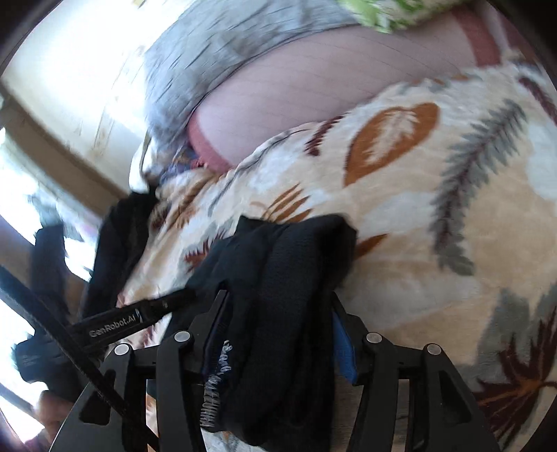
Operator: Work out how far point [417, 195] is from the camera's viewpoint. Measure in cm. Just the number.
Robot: 15.8
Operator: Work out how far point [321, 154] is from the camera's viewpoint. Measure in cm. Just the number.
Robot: 27.6
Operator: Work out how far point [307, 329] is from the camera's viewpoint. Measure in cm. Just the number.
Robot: 11.6
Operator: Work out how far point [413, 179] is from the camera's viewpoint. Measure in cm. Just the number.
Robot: 16.8
